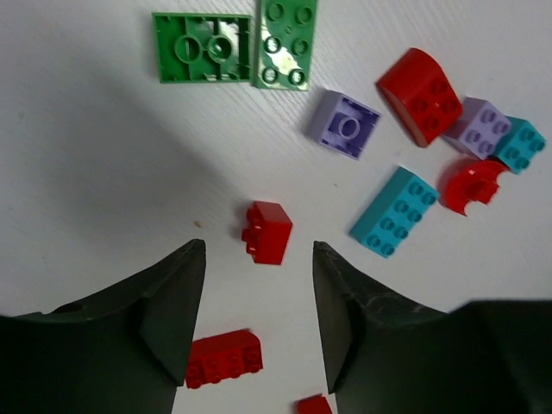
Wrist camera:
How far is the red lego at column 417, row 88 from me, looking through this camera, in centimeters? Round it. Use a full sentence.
Along the camera's viewing axis, the red lego at column 417, row 88 is 21 centimeters out.
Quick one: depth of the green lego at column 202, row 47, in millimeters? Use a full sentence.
In camera coordinates, the green lego at column 202, row 47 has a depth of 168 millimeters.
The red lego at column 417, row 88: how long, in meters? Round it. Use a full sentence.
The estimated length of the red lego at column 417, row 88 is 0.06 meters.
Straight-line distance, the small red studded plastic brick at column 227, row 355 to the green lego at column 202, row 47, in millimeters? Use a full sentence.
The real-world distance between the small red studded plastic brick at column 227, row 355 and the green lego at column 202, row 47 is approximately 220 millimeters.
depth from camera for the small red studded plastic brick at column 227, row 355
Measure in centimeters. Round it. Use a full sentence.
Seen from the camera, the small red studded plastic brick at column 227, row 355 lies at a depth of 27 centimeters.
